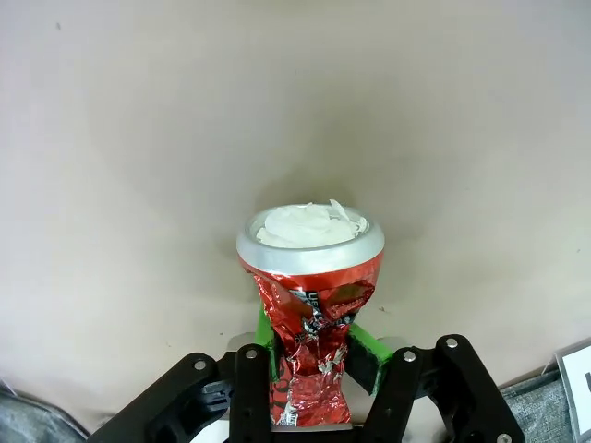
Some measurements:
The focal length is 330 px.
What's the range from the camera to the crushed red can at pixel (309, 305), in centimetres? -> About 10.9 centimetres
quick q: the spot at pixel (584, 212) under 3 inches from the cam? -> No
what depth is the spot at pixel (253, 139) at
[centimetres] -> About 12.8 centimetres
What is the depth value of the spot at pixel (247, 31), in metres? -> About 0.108 metres
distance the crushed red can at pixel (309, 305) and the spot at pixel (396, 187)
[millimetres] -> About 63 millimetres
